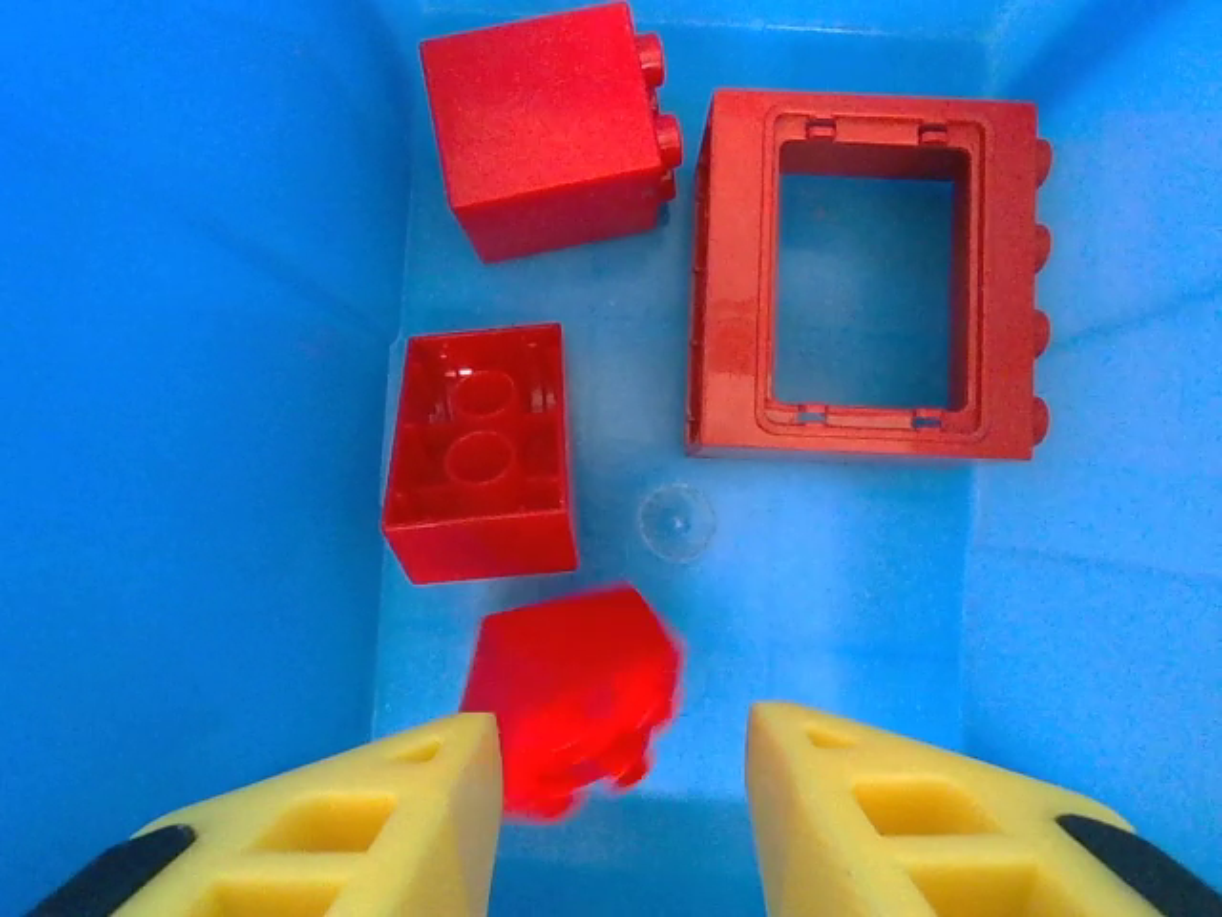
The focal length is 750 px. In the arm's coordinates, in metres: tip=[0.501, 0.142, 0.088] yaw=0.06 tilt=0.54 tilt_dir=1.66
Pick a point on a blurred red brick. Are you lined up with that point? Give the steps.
Blurred red brick: at (573, 698)
Where the gripper would land: (624, 690)
Error right in the image ~ -0.009 m
Error up in the image ~ -0.001 m
Image right, in the arm's axes = (cos(yaw), sin(yaw)) = (cos(0.06), sin(0.06)) = (0.998, 0.060)
Image up, in the arm's axes = (-sin(yaw), cos(yaw)) = (-0.060, 0.998)
Move = error right * image right + error up * image up = -0.009 * (0.998, 0.060) + (-0.001) * (-0.060, 0.998) = (-0.009, -0.002) m
New position = tip + move = (0.501, 0.142) + (-0.009, -0.002) = (0.492, 0.140) m
Distance to move = sqrt((-0.009)**2 + (-0.002)**2) = 0.009 m
Lined up (within 0.02 m)? 0.009 < 0.02, so yes
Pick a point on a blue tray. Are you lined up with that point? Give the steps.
Blue tray: at (172, 381)
Where the gripper would land: (624, 690)
Error right in the image ~ -0.050 m
Error up in the image ~ 0.044 m
Image right, in the arm's axes = (cos(yaw), sin(yaw)) = (cos(0.06), sin(0.06)) = (0.998, 0.060)
Image up, in the arm's axes = (-sin(yaw), cos(yaw)) = (-0.060, 0.998)
Move = error right * image right + error up * image up = -0.050 * (0.998, 0.060) + 0.044 * (-0.060, 0.998) = (-0.053, 0.041) m
New position = tip + move = (0.501, 0.142) + (-0.053, 0.041) = (0.448, 0.183) m
Distance to move = sqrt((-0.053)**2 + 0.041**2) = 0.067 m
Lined up (within 0.02 m)? 0.067 >= 0.02, so no
